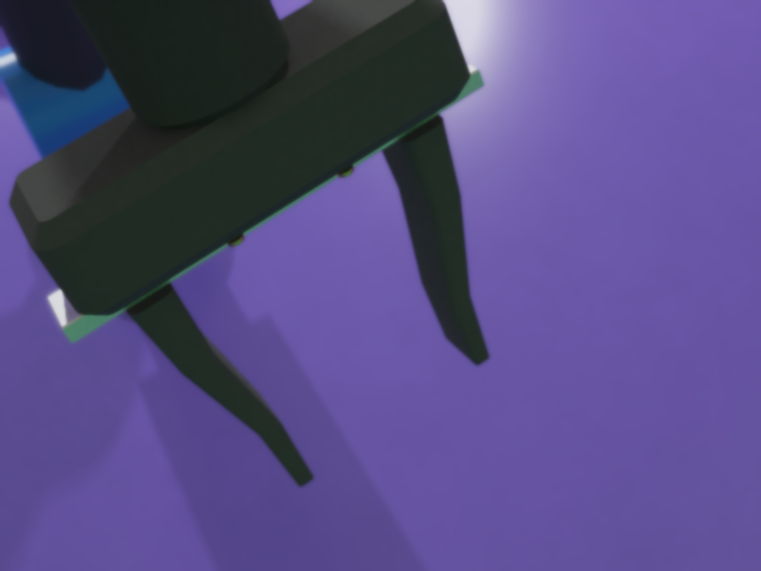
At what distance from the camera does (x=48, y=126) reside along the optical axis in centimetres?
71.6

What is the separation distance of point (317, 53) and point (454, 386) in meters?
0.503

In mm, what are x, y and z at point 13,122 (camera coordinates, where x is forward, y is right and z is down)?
(904, -306, -136)

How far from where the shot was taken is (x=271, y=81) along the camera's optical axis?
0.264 m

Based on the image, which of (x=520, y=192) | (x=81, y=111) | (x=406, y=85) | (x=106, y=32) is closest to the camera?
(x=106, y=32)

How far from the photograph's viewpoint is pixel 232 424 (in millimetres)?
743

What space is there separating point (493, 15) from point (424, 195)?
2.225ft

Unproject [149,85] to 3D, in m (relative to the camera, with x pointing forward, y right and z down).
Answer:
(0.254, -0.054, -0.047)

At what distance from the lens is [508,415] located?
2.417 ft

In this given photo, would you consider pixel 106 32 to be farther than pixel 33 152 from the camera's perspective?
No

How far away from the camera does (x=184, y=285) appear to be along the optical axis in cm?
80.7

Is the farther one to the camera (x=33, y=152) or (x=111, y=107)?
(x=33, y=152)

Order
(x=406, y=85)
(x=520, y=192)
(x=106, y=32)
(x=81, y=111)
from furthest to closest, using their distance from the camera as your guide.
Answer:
(x=520, y=192)
(x=81, y=111)
(x=406, y=85)
(x=106, y=32)

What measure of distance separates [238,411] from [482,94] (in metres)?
0.633

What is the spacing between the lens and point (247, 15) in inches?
9.95

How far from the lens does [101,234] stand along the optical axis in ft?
0.835

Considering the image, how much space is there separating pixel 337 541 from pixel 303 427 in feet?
0.277

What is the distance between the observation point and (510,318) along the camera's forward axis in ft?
2.554

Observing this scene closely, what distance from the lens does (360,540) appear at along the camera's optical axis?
0.695 metres

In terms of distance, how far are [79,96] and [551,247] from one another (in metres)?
0.354

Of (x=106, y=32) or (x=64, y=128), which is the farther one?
(x=64, y=128)

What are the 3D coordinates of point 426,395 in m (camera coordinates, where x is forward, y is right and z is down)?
(0.748, 0.032, 0.076)

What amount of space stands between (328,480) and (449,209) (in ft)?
1.435
